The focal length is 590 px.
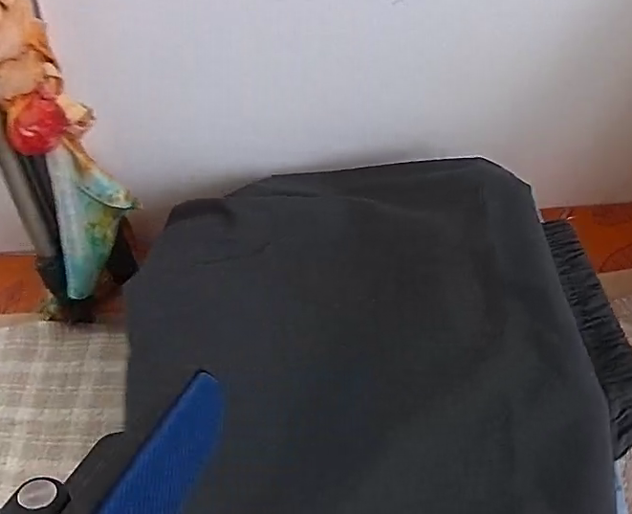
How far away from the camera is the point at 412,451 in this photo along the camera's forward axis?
0.248m

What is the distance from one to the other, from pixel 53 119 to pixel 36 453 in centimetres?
21.5

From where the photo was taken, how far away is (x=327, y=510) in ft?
0.791

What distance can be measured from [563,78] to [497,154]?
0.256 ft

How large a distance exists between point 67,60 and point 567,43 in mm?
356

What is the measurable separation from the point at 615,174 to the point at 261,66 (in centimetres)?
30.1

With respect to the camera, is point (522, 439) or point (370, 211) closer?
point (522, 439)

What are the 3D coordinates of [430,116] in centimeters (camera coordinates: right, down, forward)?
(8.1, -10.1, 41.4)

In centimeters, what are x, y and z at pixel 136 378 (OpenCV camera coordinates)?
(-9.3, 6.1, 29.0)

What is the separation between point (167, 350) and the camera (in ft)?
0.989

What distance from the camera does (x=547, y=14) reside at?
36.0 centimetres

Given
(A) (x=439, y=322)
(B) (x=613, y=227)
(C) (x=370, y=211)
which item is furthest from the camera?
(B) (x=613, y=227)

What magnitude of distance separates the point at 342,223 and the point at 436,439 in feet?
0.481

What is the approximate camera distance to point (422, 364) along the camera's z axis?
0.274 metres

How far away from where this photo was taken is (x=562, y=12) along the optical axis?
1.179ft

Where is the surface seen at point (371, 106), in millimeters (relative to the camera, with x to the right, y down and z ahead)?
(37, -105, 409)

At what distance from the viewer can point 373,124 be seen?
1.372 ft

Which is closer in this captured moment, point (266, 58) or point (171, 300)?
point (171, 300)

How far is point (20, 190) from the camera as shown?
14.17 inches

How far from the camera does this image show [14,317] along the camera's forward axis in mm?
453

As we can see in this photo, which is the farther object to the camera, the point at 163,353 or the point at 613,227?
the point at 613,227

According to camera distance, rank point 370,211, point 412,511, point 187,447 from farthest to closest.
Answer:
point 370,211
point 412,511
point 187,447

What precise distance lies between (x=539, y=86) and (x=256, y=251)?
236 mm
